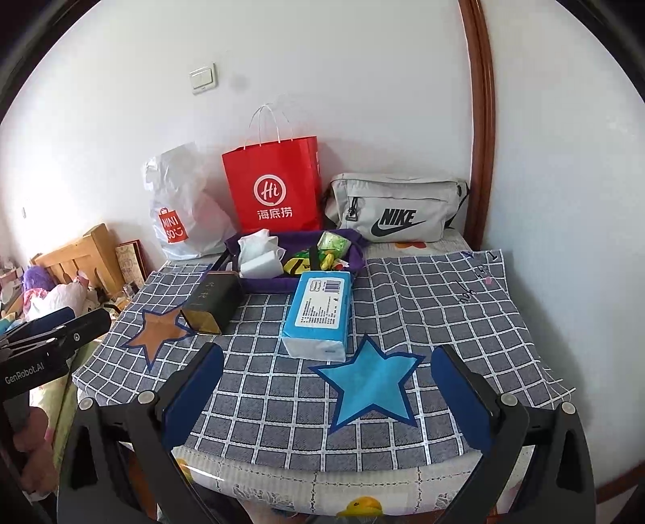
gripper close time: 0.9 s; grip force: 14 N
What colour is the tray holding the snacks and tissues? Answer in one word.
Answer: Purple
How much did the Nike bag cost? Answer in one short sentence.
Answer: I can't tell the bag's price from the photo.
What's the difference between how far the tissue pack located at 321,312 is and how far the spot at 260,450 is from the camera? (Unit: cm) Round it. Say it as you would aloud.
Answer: twelve centimetres
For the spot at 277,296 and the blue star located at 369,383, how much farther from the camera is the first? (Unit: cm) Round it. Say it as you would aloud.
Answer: eighteen centimetres
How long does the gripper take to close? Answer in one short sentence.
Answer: The gripper takes 0.9 s to close.
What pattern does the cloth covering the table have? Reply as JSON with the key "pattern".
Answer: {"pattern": "grid"}
